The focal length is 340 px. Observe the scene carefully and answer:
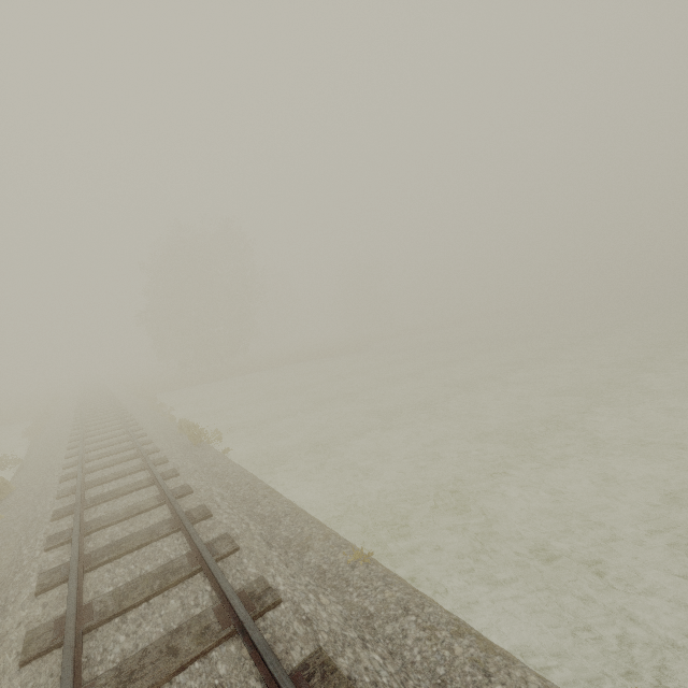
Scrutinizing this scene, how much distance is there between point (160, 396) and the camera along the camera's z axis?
29172 millimetres

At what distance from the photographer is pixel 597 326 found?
31406 mm

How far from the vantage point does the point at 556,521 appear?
671 centimetres

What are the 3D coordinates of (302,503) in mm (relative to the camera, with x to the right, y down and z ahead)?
(-1071, 4129, 8898)

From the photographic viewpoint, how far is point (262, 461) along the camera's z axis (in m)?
12.2

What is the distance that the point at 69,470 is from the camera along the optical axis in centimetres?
1043

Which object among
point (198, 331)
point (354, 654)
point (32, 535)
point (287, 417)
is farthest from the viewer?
point (198, 331)

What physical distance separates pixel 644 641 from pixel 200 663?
529cm

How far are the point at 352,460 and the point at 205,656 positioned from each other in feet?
25.4

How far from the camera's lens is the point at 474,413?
13867 mm

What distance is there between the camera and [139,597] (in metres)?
4.50

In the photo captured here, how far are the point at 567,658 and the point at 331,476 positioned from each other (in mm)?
6711

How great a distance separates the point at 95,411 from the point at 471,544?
2318 centimetres

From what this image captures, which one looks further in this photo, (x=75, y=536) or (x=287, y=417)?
(x=287, y=417)

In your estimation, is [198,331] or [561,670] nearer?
[561,670]

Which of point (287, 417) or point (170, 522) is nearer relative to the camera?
point (170, 522)

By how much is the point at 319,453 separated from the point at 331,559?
730cm

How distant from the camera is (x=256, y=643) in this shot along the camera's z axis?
3.37 meters

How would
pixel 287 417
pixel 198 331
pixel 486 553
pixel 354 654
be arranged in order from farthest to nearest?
pixel 198 331 → pixel 287 417 → pixel 486 553 → pixel 354 654

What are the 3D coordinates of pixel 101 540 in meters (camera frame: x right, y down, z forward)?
(-4.35, 3.52, 6.17)

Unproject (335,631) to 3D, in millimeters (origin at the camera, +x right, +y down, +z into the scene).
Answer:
(-85, 3047, 3645)

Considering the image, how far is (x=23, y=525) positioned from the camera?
24.8ft
